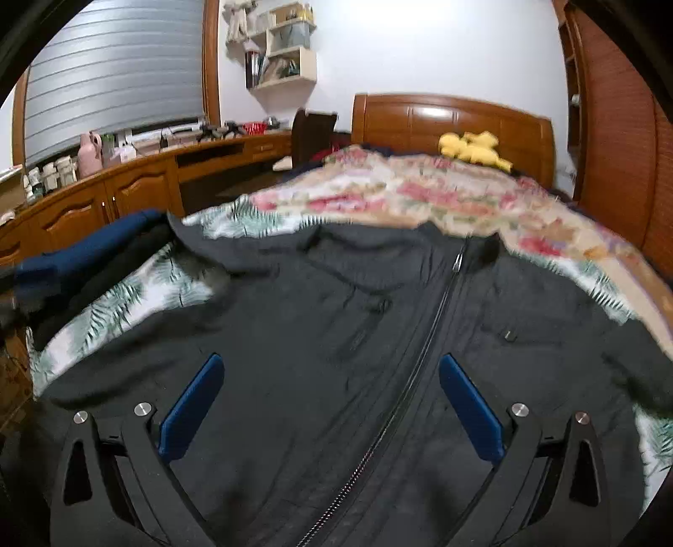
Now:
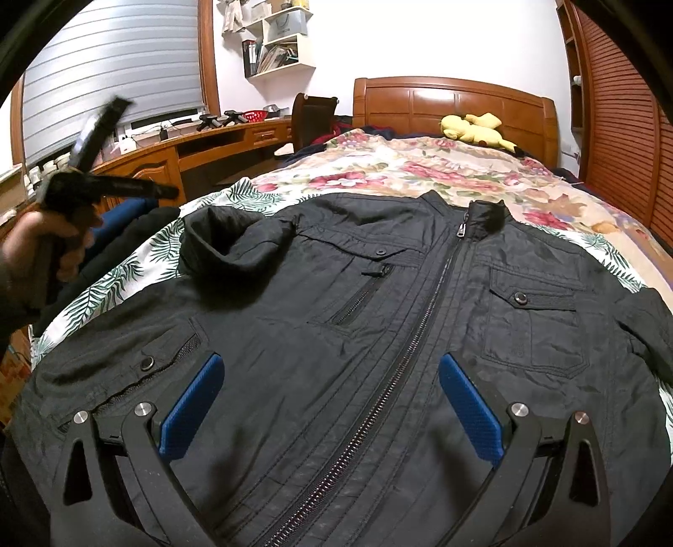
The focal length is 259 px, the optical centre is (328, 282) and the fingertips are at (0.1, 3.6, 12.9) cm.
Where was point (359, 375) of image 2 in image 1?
[363, 410]
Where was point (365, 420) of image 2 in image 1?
[368, 451]
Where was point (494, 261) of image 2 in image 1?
[488, 296]
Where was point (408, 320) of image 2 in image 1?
[406, 357]
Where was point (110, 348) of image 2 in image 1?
[121, 374]
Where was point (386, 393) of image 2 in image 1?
[386, 427]
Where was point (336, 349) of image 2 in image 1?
[341, 386]
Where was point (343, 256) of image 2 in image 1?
[344, 289]
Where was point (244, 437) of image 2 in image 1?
[260, 467]
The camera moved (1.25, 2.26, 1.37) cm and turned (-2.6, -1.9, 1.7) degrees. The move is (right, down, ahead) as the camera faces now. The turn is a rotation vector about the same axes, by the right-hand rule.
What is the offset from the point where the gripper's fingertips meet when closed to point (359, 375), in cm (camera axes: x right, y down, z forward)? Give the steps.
In image 1: (363, 410)
Lens distortion: too large to triangulate
Depth by eye ~ 15.4 cm
Right of the camera ~ 1.9 cm
Down from the camera ~ 5.8 cm
From the fingertips = (right, down, depth) - fingertips = (1.9, 5.8, 15.4) - (0.1, 3.6, 12.9) = (1.8, 2.2, 2.5) cm
If I closed now, would that point be between the fingertips? no
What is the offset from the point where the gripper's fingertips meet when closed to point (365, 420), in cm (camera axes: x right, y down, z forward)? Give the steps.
In image 1: (368, 451)
Lens distortion: too large to triangulate
Depth by eye ~ 12.7 cm
Right of the camera ~ 2.0 cm
Down from the camera ~ 7.6 cm
From the fingertips = (right, down, depth) - fingertips = (2.0, 7.6, 12.7) - (0.1, 3.6, 12.9) = (1.9, 4.0, -0.2) cm
If I closed now, would that point be between the fingertips? no
